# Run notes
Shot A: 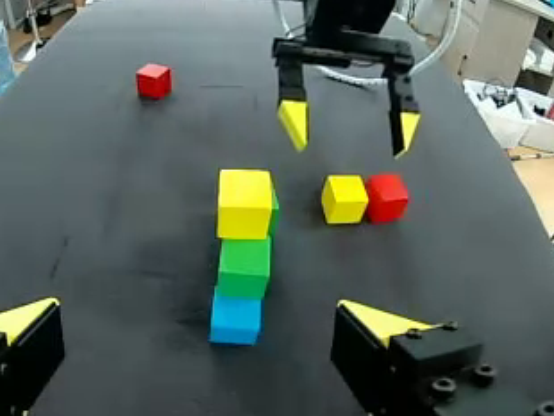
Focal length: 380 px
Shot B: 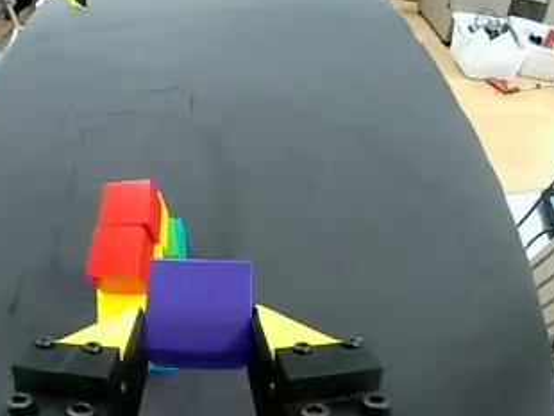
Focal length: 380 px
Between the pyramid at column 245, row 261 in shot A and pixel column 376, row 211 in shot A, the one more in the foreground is the pyramid at column 245, row 261 in shot A.
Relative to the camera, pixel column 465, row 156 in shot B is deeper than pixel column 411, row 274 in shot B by 2.9 inches.
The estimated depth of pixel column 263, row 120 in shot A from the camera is 16.3 inches.
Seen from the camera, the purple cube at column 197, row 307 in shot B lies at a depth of 4.1 inches.
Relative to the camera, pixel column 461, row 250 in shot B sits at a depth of 13.0 inches.
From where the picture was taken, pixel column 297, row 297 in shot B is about 11.9 inches away.
